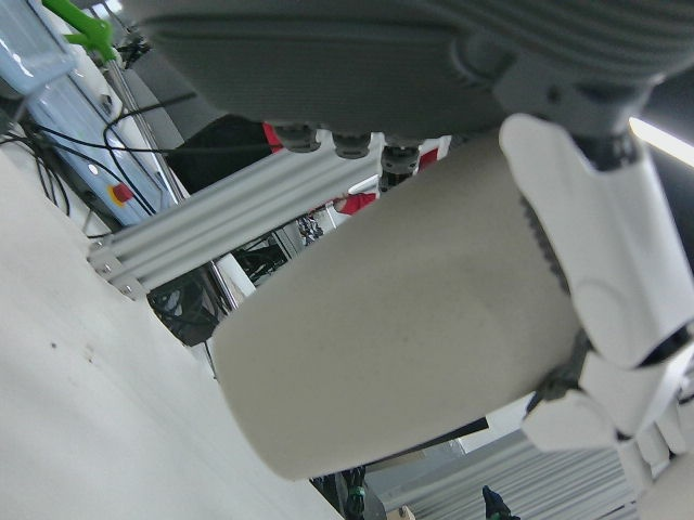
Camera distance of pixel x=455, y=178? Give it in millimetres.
121mm.
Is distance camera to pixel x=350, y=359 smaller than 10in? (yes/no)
Yes.
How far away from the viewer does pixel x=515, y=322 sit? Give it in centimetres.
11.4cm.
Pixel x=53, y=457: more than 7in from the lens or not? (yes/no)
Yes.
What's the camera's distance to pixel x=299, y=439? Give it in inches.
5.3in.
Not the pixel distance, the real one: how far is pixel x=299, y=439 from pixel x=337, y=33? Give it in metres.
0.104m.
